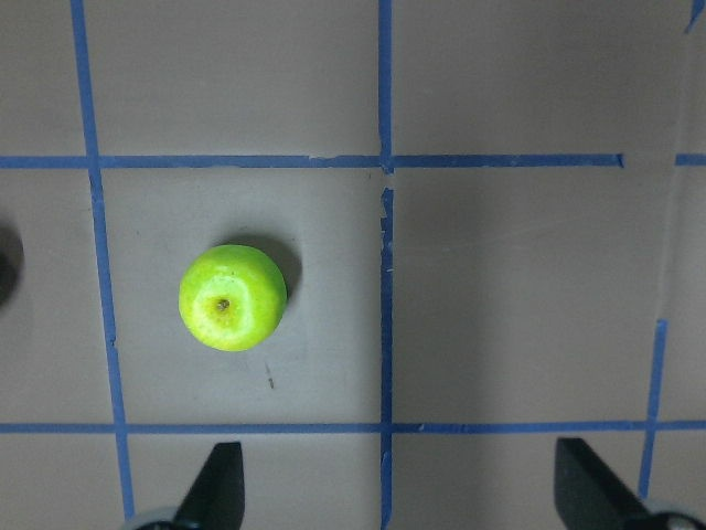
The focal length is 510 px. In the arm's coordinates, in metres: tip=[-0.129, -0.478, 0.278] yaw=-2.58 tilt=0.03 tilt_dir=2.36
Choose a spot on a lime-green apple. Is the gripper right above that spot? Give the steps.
Lime-green apple: pixel (232, 289)
Spot straight below the gripper: (370, 287)
Gap right in the picture ≈ -0.104 m
Gap up in the picture ≈ 0.012 m
Picture right, in the arm's axes = (cos(yaw), sin(yaw)) = (cos(-2.58), sin(-2.58)) = (-0.846, -0.533)
Picture up, in the arm's axes = (-sin(yaw), cos(yaw)) = (0.533, -0.846)
Move = gap right · picture right + gap up · picture up = -0.104 · (-0.846, -0.533) + 0.012 · (0.533, -0.846) = (0.094, 0.045) m
Target = tip + move = (-0.129, -0.478) + (0.094, 0.045) = (-0.035, -0.433) m
Length of the move = √(0.094² + 0.045²) = 0.104 m
Lined up (within 0.02 m)? 0.104 ≥ 0.02, so no
